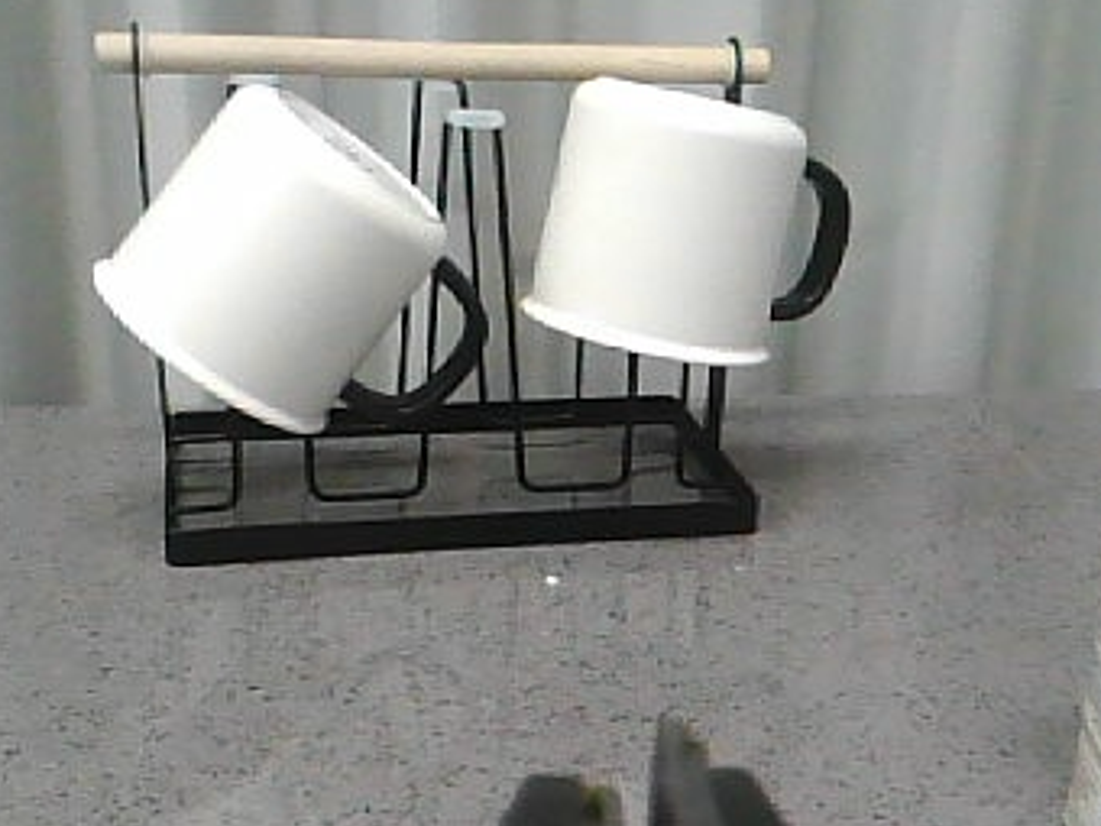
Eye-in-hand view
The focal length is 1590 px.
(1) If the image were cropped to keep only x < width / 2, would the HOME mug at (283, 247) be cut out?
Solution: No.
(2) Looking from the camera, where would a wedge on the cup stop it from drifting sideways into the HOME mug, left or right?
Solution: Left.
